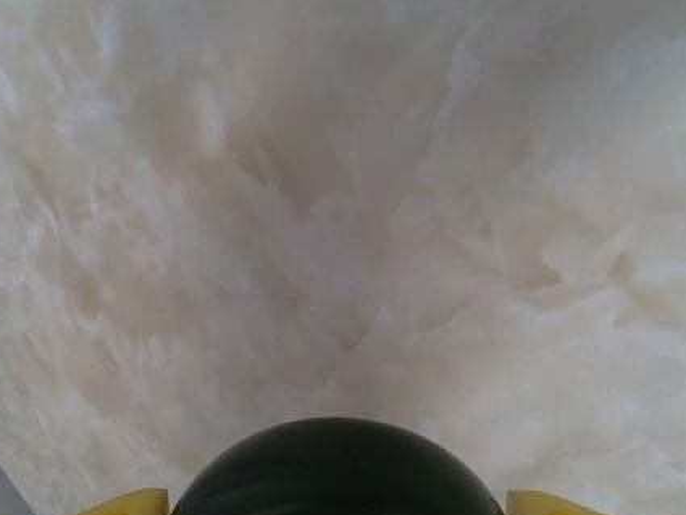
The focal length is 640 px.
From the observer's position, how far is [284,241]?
22.2 cm

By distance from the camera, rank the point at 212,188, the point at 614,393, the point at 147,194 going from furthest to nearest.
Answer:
the point at 147,194
the point at 212,188
the point at 614,393

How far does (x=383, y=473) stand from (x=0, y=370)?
468mm

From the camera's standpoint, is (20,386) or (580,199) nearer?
(580,199)

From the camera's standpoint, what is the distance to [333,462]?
0.079 meters

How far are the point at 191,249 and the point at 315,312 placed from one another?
0.211 feet

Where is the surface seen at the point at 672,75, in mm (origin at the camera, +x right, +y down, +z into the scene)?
(68, -37, 132)

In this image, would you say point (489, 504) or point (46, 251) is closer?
point (489, 504)

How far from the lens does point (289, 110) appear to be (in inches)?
7.78

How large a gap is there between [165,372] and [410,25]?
214 millimetres

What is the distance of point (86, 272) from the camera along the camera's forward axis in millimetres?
320

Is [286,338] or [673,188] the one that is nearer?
[673,188]

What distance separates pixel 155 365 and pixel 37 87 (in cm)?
13.9

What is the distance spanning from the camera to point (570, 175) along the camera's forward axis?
152mm

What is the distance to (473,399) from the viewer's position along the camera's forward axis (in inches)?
7.75

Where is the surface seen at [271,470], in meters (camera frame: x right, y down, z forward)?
(-0.009, 0.027, 0.079)

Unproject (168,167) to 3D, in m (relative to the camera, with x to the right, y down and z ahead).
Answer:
(-0.067, -0.035, 0.245)

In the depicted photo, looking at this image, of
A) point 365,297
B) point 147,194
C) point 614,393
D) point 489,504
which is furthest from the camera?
point 147,194

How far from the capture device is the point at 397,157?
0.180m

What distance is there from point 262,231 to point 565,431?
119mm

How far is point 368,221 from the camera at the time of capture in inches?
7.69

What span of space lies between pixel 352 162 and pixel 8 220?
0.815 feet

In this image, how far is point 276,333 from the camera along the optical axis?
244 millimetres
